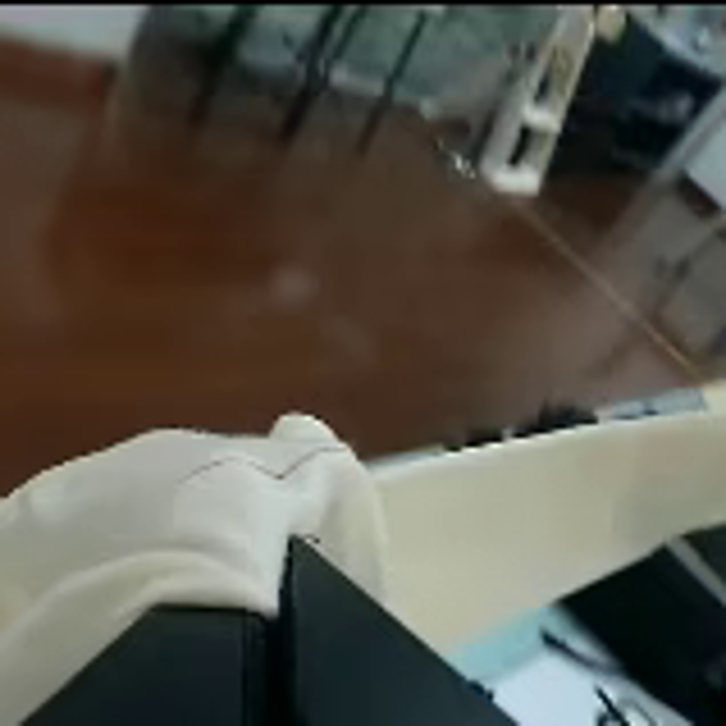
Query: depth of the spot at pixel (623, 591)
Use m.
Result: approx. 1.177 m
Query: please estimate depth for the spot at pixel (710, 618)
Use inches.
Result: approx. 45.1 in
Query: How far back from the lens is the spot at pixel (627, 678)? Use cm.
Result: approx. 115.4 cm
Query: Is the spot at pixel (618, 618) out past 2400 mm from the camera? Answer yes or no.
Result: no
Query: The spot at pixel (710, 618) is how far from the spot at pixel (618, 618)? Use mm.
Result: approx. 91 mm
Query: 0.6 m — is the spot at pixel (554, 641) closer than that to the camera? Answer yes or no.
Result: no
